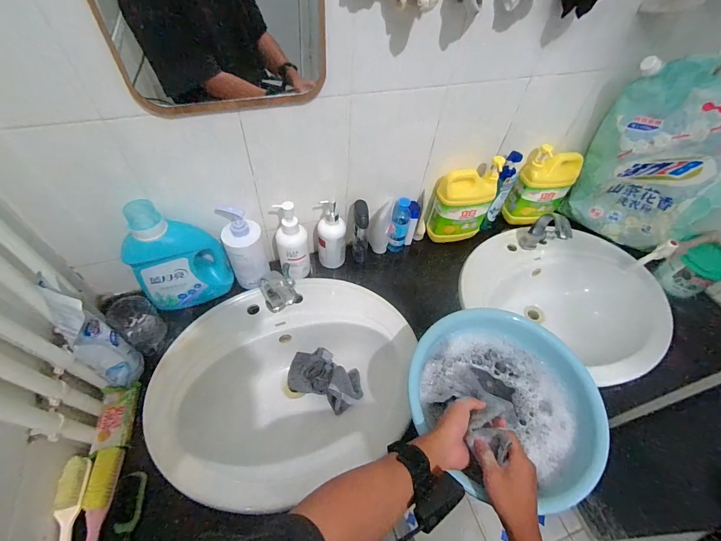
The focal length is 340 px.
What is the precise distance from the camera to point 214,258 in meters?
0.76

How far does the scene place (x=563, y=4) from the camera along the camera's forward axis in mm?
585

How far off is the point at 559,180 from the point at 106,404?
1.14 metres

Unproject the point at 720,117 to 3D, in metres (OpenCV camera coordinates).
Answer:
(0.768, -0.326, 0.716)

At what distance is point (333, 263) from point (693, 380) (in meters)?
1.04

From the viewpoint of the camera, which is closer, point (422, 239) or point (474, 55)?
point (474, 55)

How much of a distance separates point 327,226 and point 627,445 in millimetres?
1339

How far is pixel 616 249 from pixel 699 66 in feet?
1.44

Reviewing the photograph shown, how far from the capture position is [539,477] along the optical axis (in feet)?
1.84

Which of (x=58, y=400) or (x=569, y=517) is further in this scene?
(x=569, y=517)

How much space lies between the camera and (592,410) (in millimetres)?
585

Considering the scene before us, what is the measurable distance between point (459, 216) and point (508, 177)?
0.16 metres

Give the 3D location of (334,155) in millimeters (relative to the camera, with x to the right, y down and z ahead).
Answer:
(-54, -240, 700)

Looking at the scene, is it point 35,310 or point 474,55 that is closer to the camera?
point 35,310

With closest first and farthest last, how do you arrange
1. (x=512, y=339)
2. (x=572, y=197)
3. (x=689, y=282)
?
(x=512, y=339), (x=689, y=282), (x=572, y=197)

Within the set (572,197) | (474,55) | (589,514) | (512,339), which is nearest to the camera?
(474,55)

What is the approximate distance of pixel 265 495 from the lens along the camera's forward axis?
60.2 cm

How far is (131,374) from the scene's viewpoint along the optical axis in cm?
66.1

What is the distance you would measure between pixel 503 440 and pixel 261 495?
430 millimetres

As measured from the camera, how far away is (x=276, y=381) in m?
0.81

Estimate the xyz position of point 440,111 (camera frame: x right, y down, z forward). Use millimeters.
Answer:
(167, -334, 704)

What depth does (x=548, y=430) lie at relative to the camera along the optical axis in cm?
60.2

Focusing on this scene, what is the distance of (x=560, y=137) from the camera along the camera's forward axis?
0.88 metres
